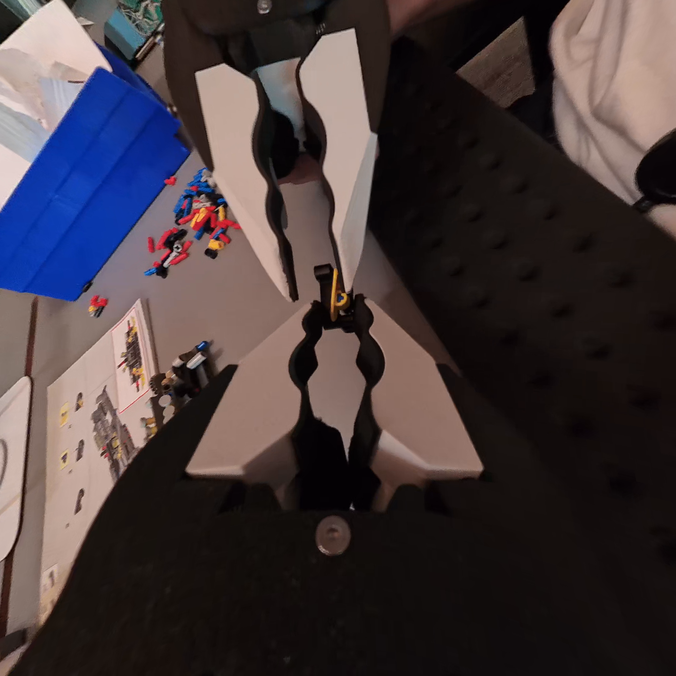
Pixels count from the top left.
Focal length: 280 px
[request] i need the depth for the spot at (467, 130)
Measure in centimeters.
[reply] 17 cm
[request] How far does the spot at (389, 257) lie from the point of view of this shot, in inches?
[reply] 7 in
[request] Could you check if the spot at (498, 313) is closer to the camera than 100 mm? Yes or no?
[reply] no
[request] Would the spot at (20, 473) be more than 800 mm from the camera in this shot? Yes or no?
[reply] no
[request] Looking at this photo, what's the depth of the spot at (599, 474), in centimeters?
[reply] 11 cm
